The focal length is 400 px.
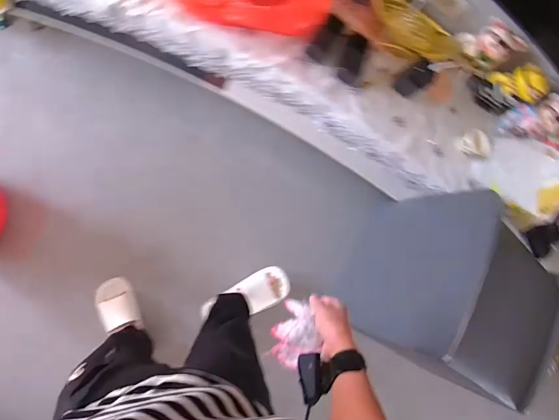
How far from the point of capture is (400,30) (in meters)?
0.889

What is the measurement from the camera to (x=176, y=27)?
78.5cm

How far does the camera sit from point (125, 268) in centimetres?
110.2

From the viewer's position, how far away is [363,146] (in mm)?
1016

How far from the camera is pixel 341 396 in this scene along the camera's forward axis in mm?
459

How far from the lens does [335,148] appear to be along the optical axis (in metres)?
1.101

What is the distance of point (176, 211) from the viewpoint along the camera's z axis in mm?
1179

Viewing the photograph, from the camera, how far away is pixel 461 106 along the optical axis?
1056 mm

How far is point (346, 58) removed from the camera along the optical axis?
35.88 inches
